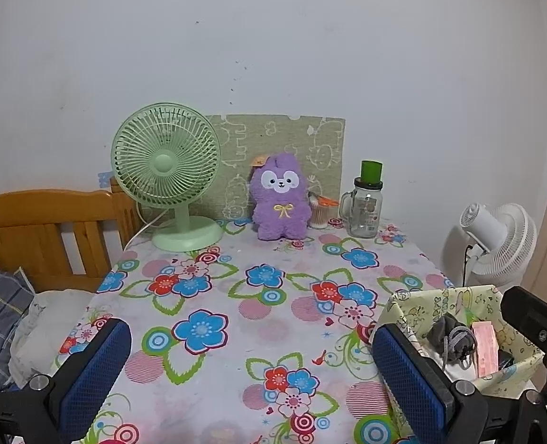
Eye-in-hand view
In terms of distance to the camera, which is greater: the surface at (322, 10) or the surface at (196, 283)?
The surface at (322, 10)

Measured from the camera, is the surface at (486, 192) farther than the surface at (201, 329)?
Yep

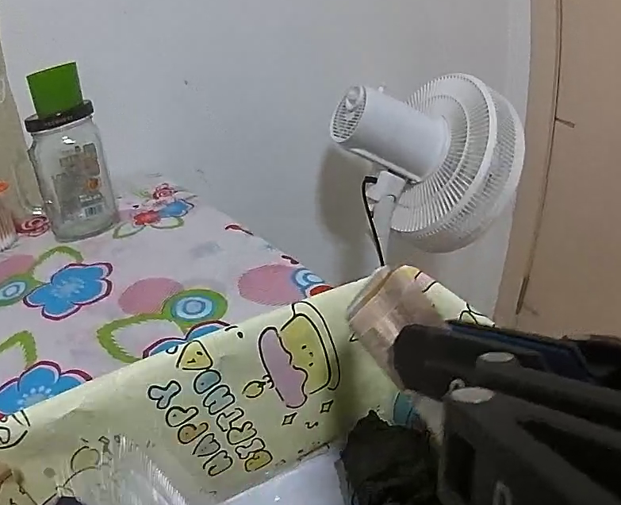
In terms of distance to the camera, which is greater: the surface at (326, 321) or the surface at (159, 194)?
The surface at (159, 194)

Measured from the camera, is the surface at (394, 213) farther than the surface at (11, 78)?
Yep

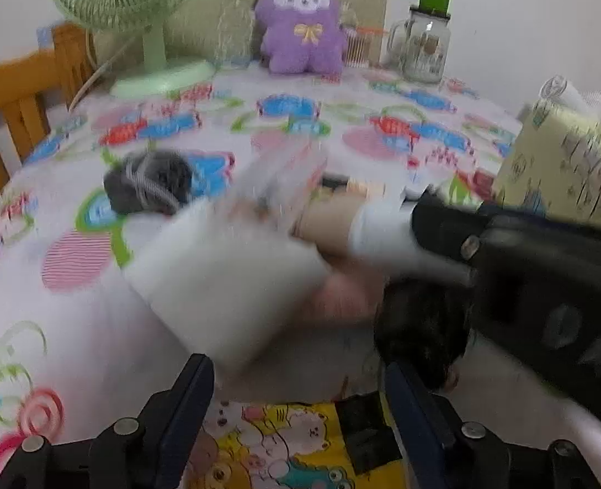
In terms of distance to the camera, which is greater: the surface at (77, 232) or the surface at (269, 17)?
The surface at (269, 17)

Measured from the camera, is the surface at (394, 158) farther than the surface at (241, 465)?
Yep

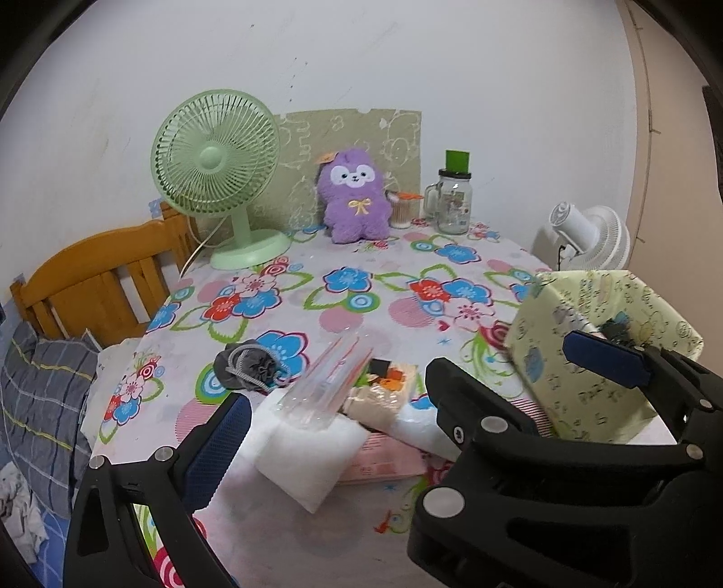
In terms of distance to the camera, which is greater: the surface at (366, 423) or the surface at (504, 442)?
The surface at (366, 423)

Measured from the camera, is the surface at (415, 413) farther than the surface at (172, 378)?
Nope

